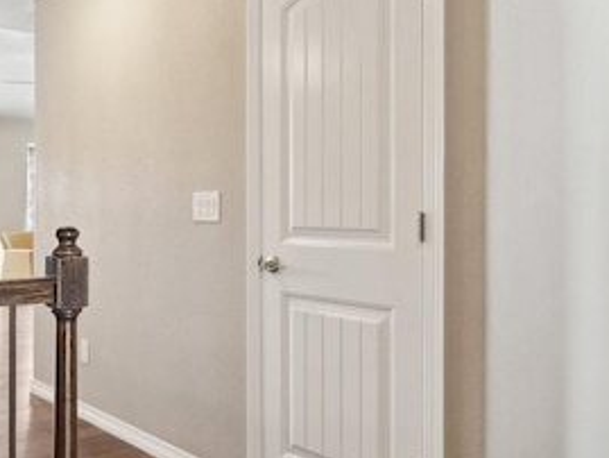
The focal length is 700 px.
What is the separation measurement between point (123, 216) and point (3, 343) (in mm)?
3084

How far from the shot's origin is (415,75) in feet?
6.92

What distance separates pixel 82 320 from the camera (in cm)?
363

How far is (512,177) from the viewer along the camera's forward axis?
2.08 metres

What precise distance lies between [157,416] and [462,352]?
163 cm

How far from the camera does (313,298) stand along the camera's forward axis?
7.95 ft

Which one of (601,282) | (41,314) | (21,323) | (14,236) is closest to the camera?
(601,282)

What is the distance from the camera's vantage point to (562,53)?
2276mm

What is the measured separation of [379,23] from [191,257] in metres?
1.29

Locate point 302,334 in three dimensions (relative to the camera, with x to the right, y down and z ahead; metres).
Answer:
(-0.02, 0.37, 2.47)

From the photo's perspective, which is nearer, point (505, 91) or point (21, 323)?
point (505, 91)

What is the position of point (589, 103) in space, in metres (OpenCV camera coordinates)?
(0.88, -0.40, 2.40)

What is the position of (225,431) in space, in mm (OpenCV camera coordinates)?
(-331, 812, 2797)

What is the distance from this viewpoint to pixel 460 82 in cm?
204

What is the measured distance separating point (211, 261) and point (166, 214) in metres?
0.39

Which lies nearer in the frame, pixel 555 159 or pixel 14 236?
pixel 555 159

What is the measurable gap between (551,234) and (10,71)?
5.64 metres

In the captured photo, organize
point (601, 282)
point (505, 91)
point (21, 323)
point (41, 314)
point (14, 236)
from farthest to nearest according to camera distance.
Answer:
point (14, 236) > point (21, 323) > point (41, 314) > point (601, 282) > point (505, 91)

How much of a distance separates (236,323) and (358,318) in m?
0.65

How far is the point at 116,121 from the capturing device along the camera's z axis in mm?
3359

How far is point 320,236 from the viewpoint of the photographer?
240 centimetres

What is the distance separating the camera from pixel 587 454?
2.41 meters
